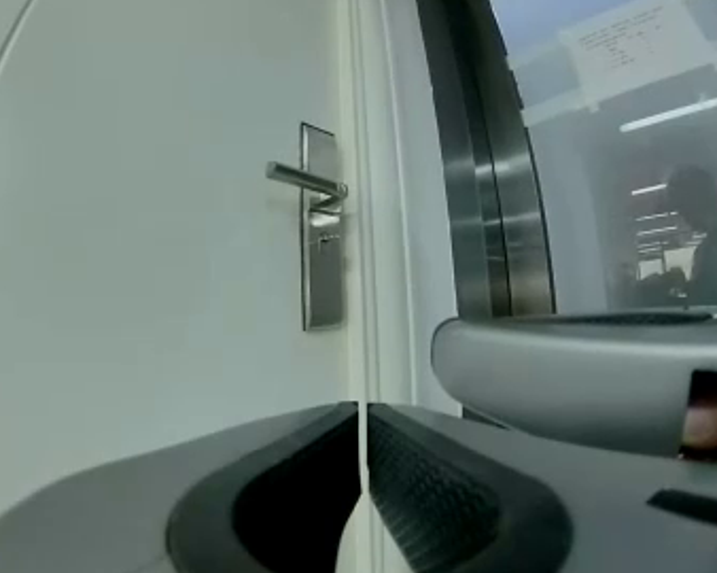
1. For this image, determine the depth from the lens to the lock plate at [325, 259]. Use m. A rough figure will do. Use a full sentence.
The lock plate at [325, 259] lies at roughly 0.49 meters from the camera.
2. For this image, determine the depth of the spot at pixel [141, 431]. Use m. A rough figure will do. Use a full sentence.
The spot at pixel [141, 431] lies at roughly 0.30 meters from the camera.
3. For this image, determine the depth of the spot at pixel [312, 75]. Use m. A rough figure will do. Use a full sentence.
The spot at pixel [312, 75] lies at roughly 0.51 meters from the camera.
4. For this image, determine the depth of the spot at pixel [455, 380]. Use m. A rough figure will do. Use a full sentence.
The spot at pixel [455, 380] lies at roughly 0.09 meters from the camera.
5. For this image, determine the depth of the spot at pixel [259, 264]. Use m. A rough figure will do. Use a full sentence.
The spot at pixel [259, 264] lies at roughly 0.42 meters from the camera.
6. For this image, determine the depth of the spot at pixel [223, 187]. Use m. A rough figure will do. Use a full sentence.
The spot at pixel [223, 187] lies at roughly 0.39 meters from the camera.
